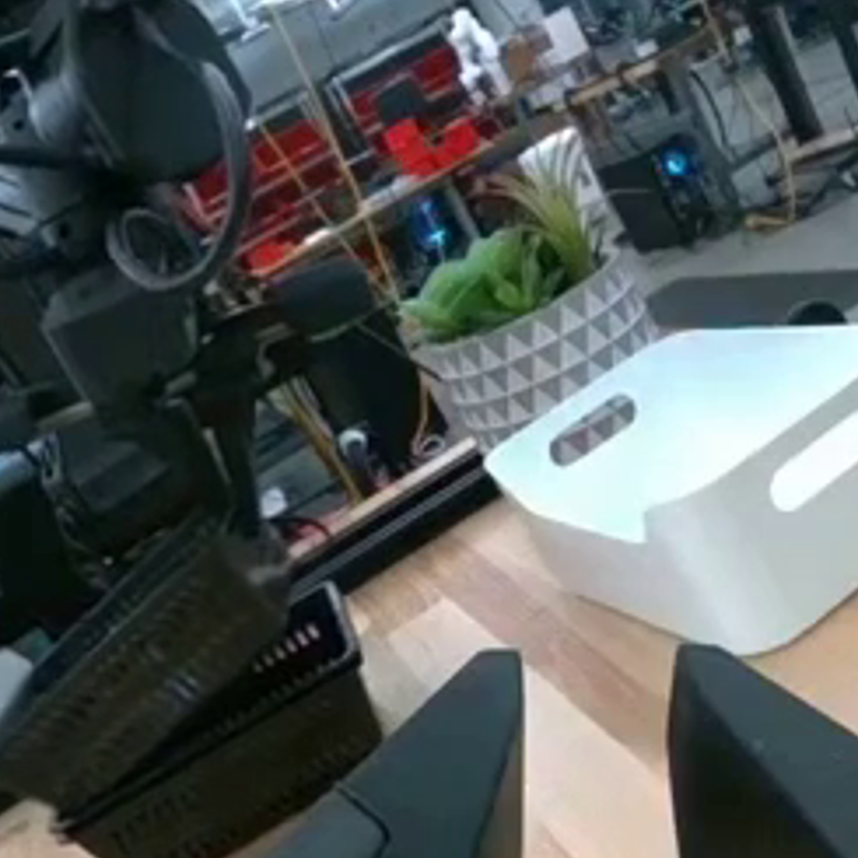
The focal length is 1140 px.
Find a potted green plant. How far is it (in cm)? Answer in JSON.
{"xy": [530, 316], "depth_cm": 69.4}
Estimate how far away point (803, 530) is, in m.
0.455
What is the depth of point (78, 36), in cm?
39.1
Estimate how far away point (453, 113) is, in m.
4.007
